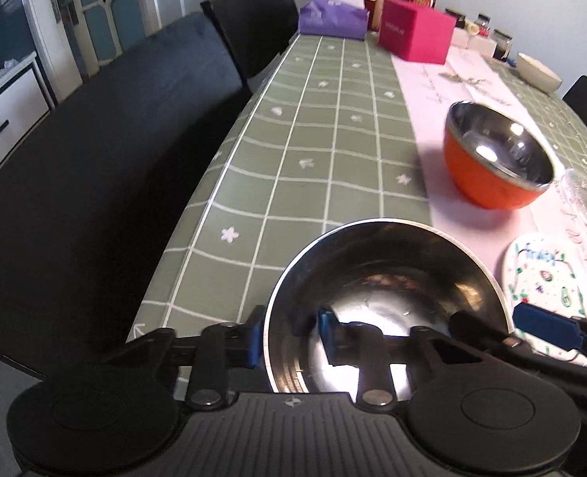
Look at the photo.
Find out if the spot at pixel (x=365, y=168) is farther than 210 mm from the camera yes
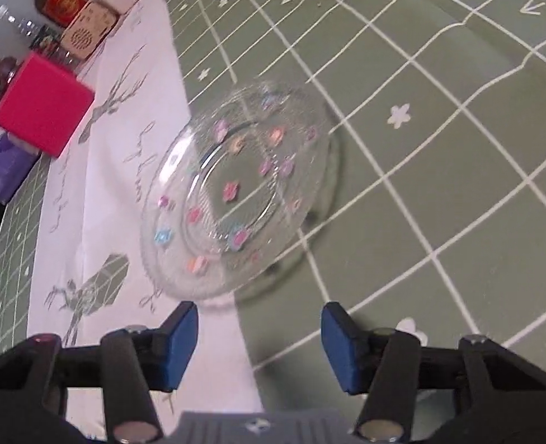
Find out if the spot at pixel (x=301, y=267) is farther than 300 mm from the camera no
